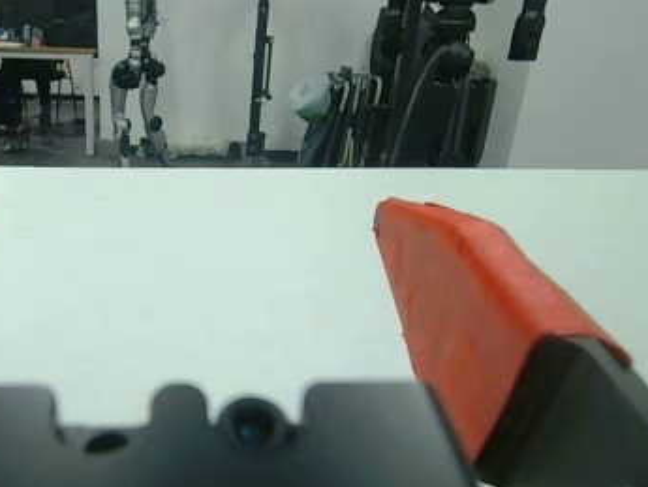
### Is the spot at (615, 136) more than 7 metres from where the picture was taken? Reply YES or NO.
NO

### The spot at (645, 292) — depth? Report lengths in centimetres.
44.9 centimetres

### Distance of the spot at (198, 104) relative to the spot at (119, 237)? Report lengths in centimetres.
333.9 centimetres

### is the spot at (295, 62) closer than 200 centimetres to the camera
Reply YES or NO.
NO

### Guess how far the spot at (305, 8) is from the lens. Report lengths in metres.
3.607 metres

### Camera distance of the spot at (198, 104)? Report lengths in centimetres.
360.2 centimetres

